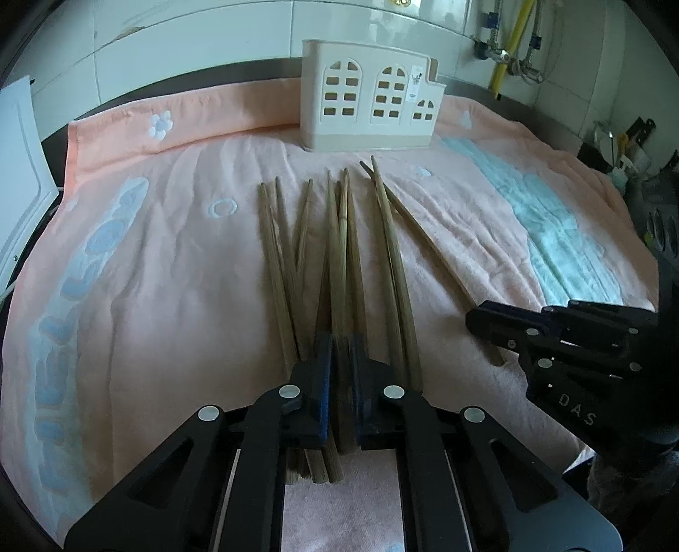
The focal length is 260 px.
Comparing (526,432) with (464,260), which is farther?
(464,260)

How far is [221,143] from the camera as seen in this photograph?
30.0 cm

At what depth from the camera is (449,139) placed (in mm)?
407

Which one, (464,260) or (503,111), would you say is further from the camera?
(503,111)

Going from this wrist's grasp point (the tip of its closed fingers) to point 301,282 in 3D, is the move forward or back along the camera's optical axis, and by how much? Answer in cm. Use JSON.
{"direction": "forward", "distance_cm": 3.1}

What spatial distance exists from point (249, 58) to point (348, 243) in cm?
35.5

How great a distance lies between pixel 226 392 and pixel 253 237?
11.4 centimetres

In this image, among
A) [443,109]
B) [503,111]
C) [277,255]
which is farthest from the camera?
[503,111]

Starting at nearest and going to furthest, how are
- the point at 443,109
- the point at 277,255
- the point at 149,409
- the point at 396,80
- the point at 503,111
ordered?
the point at 149,409 → the point at 277,255 → the point at 396,80 → the point at 443,109 → the point at 503,111

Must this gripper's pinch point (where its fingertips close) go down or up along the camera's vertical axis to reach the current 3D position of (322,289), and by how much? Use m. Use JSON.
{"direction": "up", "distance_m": 0.026}

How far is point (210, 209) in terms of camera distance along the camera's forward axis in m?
0.205

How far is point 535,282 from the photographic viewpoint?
0.184m

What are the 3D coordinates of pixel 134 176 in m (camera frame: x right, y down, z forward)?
(-0.281, -0.133, 0.252)

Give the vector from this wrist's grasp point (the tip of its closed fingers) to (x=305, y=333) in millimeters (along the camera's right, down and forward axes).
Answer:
(-20, -3, 9)

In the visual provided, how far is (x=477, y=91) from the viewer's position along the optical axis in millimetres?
401

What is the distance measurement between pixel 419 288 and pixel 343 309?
56 mm

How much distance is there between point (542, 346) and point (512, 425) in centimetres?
5.7

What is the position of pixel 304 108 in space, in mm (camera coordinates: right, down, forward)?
(-46, -202, 271)

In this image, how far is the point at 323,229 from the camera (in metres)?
0.197

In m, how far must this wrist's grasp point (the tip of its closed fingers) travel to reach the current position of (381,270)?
0.065

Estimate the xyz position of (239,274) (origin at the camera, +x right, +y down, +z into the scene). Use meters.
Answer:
(-0.067, 0.000, 0.162)

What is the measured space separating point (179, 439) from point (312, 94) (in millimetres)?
315

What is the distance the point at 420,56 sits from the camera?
22.4 cm

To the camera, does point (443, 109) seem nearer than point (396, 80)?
No

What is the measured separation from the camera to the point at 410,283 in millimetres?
171

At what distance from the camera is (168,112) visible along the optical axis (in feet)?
0.875

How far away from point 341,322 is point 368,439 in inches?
3.27
